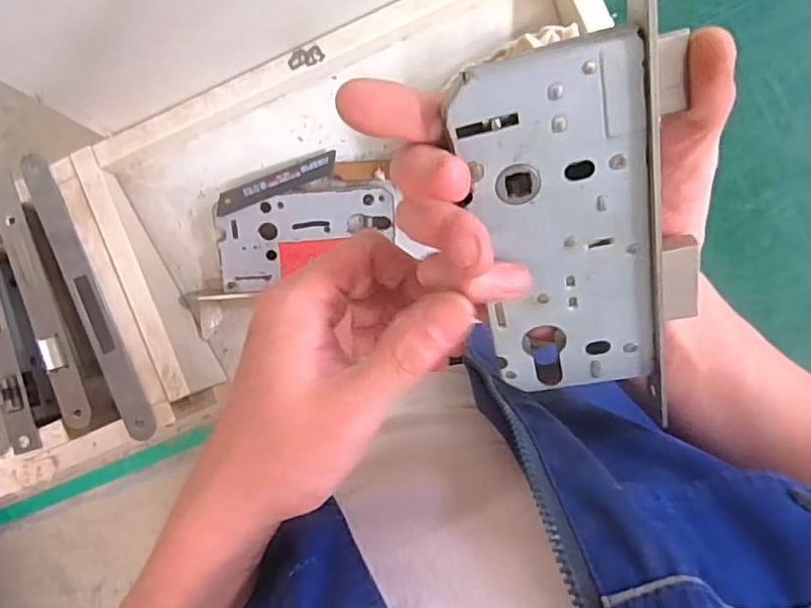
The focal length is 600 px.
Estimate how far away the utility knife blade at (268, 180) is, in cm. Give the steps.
Opposite edges: (216, 204), (335, 160)
Actual size: about 10.0 cm
Size in pixels = sqrt((335 - 216)^2 + (204 - 160)^2) = 127 px
Distance from the camera = focal length * actual size / size in pixels = 600 * 10.0 / 127 = 47.2 cm
